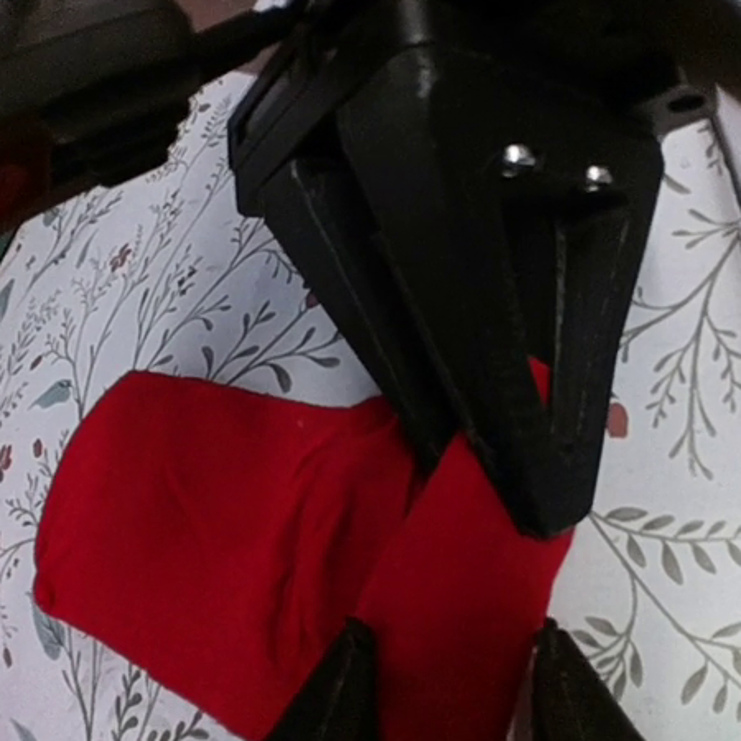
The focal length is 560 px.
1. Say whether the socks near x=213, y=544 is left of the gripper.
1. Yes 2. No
1
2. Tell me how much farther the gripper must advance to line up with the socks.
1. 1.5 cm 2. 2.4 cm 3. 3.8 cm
3
